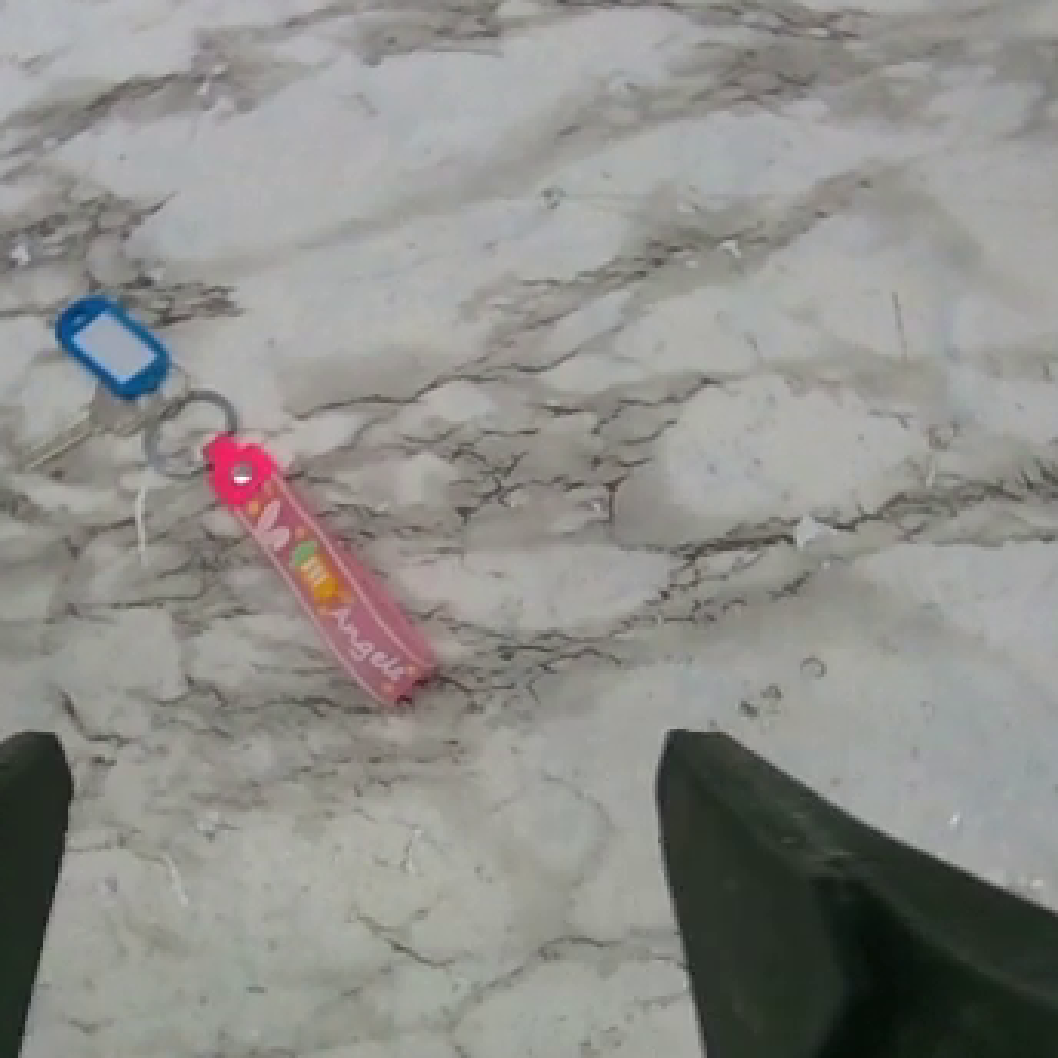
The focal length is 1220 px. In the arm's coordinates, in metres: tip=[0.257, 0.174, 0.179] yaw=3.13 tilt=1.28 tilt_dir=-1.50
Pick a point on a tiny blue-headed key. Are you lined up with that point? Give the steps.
Tiny blue-headed key: pixel (99, 333)
Spot straight below the gripper: (570, 928)
Offset right in the picture: about -0.140 m
Offset up in the picture: about 0.195 m
Picture right, in the arm's axes = (cos(yaw), sin(yaw)) = (cos(3.13), sin(3.13)) = (-1.000, 0.012)
Picture up, in the arm's axes = (-sin(yaw), cos(yaw)) = (-0.012, -1.000)
Move = offset right * picture right + offset up * picture up = -0.140 * (-1.000, 0.012) + 0.195 * (-0.012, -1.000) = (0.138, -0.197) m
New position = tip + move = (0.257, 0.174) + (0.138, -0.197) = (0.395, -0.023) m
Distance to move = sqrt(0.138^2 + (-0.197)^2) = 0.241 m
Lined up (within 0.02 m)? 0.241 >= 0.02, so no
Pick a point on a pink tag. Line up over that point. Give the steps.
Pink tag: pixel (373, 641)
Spot straight below the gripper: (570, 928)
Offset right in the picture: about -0.048 m
Offset up in the picture: about 0.078 m
Picture right, in the arm's axes = (cos(yaw), sin(yaw)) = (cos(3.13), sin(3.13)) = (-1.000, 0.012)
Picture up, in the arm's axes = (-sin(yaw), cos(yaw)) = (-0.012, -1.000)
Move = offset right * picture right + offset up * picture up = -0.048 * (-1.000, 0.012) + 0.078 * (-0.012, -1.000) = (0.047, -0.079) m
New position = tip + move = (0.257, 0.174) + (0.047, -0.079) = (0.304, 0.095) m
Distance to move = sqrt(0.047^2 + (-0.079)^2) = 0.092 m
Lined up to begin with (within 0.02 m)? 0.092 >= 0.02, so no
